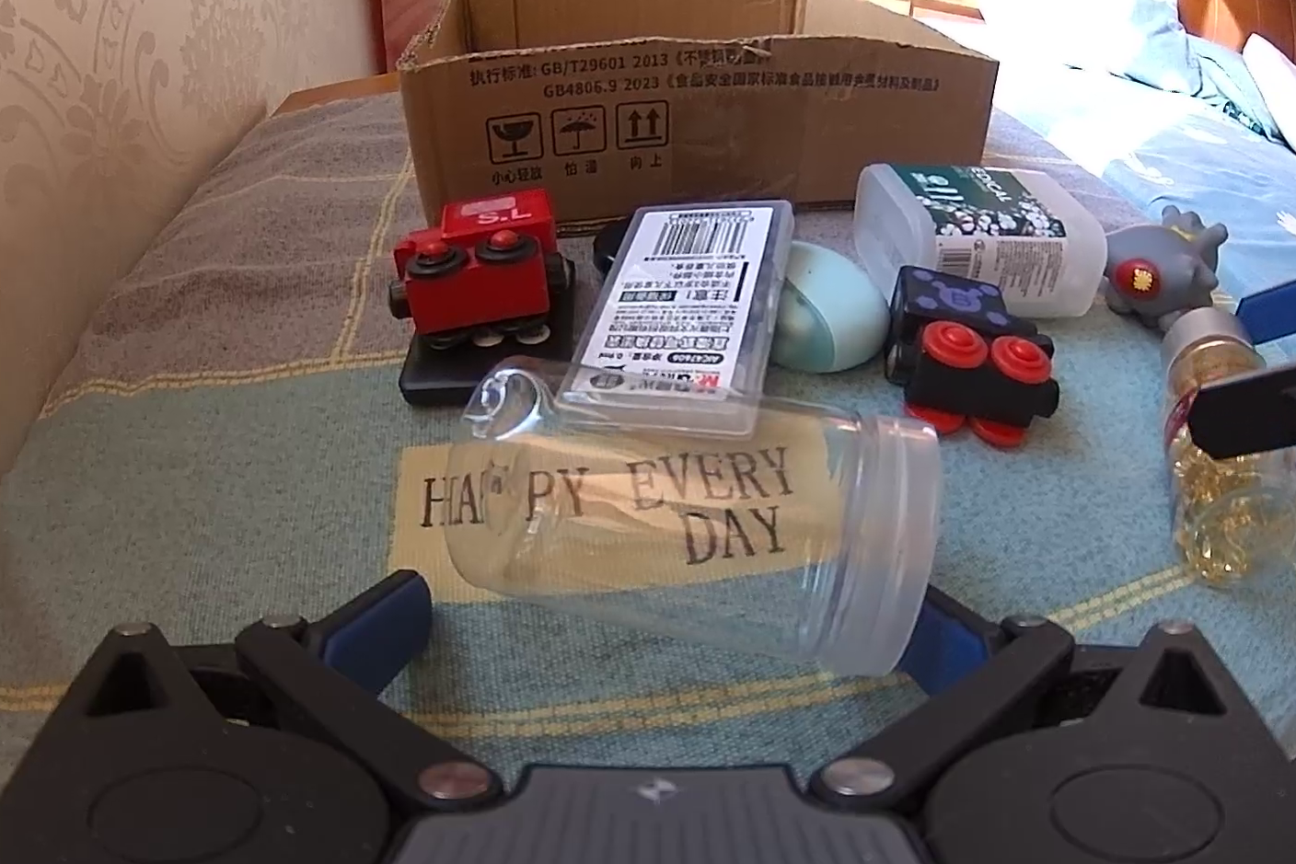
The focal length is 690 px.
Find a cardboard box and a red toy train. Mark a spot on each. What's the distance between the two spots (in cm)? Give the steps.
Cardboard box: at (619, 94), depth ~ 23.1 cm
Red toy train: at (481, 277), depth ~ 19.0 cm
Offset across the image ~ 8.6 cm
Depth offset = 23.1 - 19.0 = 4.1 cm
Total distance = sqrt(offset across the image**2 + depth offset**2) = sqrt(8.6**2 + 4.1**2) = 9.5 cm
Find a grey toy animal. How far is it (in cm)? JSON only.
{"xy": [1162, 269], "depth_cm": 20.7}
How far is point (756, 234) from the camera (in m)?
0.206
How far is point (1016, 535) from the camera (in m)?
0.164
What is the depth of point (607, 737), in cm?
12.8
